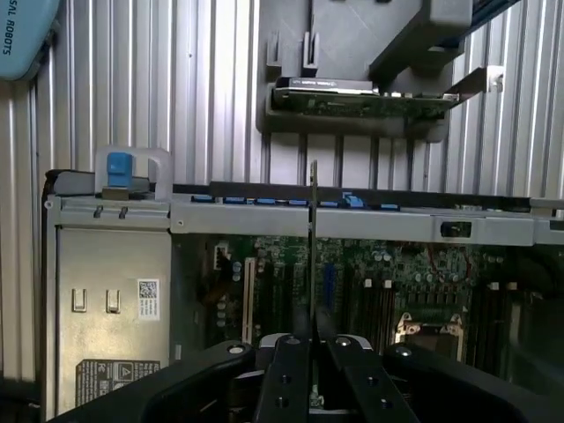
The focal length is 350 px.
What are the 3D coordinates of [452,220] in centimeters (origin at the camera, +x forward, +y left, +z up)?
(21.4, -10.6, -0.3)

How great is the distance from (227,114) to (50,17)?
0.18 m

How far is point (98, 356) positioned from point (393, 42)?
0.33m

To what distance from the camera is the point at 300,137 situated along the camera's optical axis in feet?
1.22

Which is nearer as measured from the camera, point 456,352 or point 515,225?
point 515,225

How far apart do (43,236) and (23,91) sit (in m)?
0.24

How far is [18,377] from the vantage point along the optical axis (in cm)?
36.9

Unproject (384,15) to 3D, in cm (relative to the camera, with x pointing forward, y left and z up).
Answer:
(35.9, -10.8, 21.0)

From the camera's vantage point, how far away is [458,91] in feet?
0.96

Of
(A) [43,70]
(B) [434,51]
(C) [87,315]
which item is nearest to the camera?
(C) [87,315]

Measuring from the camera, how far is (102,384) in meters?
0.21

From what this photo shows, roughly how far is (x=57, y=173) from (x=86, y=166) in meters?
0.17

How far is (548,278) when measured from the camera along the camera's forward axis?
0.34 meters

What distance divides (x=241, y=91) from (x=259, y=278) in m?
0.20

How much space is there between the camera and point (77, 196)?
0.685 feet

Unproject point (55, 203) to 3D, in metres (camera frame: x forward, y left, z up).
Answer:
(0.197, 0.130, 0.007)

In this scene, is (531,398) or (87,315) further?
(87,315)

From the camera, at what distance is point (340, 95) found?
0.953 ft

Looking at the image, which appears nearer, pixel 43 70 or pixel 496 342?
pixel 43 70

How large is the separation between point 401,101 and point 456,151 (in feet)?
0.42

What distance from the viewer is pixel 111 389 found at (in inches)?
8.25

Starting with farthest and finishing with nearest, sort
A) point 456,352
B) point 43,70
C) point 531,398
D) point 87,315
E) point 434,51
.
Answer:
1. point 456,352
2. point 43,70
3. point 434,51
4. point 87,315
5. point 531,398

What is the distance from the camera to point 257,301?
14.29 inches
